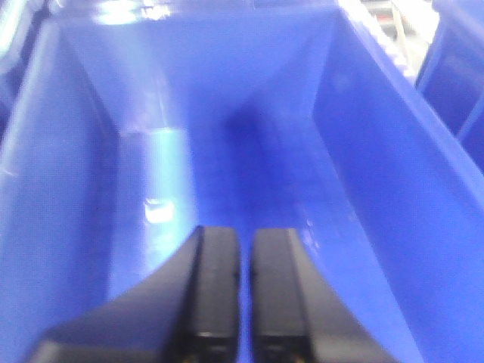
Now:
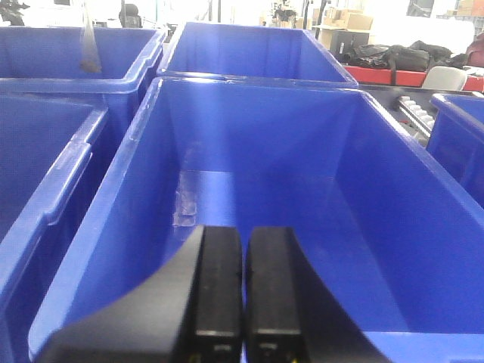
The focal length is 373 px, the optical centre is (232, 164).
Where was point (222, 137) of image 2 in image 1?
[164, 87]
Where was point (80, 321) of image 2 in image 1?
on the gripper
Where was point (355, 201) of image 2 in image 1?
[339, 154]
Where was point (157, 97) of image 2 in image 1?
[52, 59]
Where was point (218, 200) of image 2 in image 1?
[170, 173]
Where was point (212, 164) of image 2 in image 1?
[157, 121]
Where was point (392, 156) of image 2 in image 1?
[389, 113]
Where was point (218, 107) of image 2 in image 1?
[149, 49]
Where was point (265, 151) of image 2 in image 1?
[223, 97]
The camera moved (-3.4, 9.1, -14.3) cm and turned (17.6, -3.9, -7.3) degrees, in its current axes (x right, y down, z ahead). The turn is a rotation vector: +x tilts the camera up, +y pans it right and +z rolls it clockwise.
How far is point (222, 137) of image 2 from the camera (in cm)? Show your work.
In image 1: (164, 87)
Lens distortion: small
Corrected for the turn = (164, 87) rotated by (-17.6, 3.9, 7.3) degrees = (194, 197)
Parallax in y = 197 - 137 = 60 px
Pixels from centre = 197 - 164 = 33 px
Depth = (focal length * move down - pixels from centre * move ahead) / parallax = (373 * 9.1 - 33 * (-14.3)) / 60 = (3394.3 - (-471.9)) / 60 = 3866.2 / 60 = 64.4 cm
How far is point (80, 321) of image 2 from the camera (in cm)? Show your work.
In image 1: it moves with the camera, so can't triangulate
Estimated depth ~ 6.6 cm
